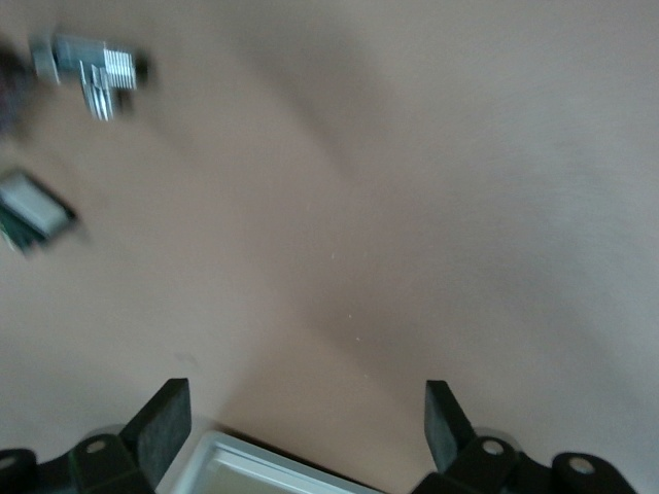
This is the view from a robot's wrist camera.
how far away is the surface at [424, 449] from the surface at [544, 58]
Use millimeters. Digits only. 367
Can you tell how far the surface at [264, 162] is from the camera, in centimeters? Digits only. 25
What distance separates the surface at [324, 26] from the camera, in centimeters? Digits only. 21
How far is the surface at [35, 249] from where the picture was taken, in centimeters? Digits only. 33
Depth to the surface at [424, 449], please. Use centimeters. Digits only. 41
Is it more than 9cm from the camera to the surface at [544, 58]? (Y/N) Y
